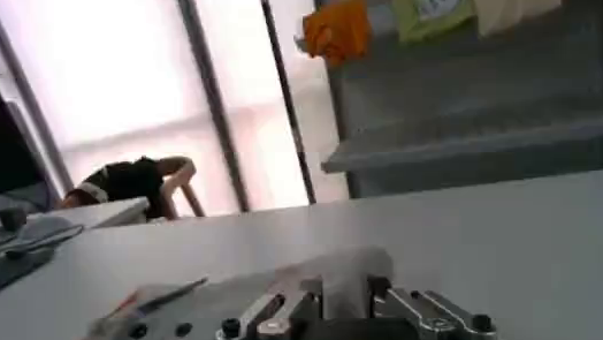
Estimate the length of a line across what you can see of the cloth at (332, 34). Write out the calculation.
Real span ≈ 18.3 cm
Endpoints: (305, 39), (370, 28)
Span in pixels = √((370 − 305)² + (39 − 28)²) = 66 px
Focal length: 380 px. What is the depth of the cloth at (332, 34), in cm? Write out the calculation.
Distance from the camera = focal length × real span ÷ span in pixels = 380 × 18.3 ÷ 66 = 105.4 cm
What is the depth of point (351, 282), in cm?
38.1
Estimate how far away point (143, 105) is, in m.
2.043
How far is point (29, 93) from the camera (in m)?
2.193
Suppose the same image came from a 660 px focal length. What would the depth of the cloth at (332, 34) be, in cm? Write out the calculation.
Distance from the camera = focal length × real span ÷ span in pixels = 660 × 18.3 ÷ 66 = 183.0 cm
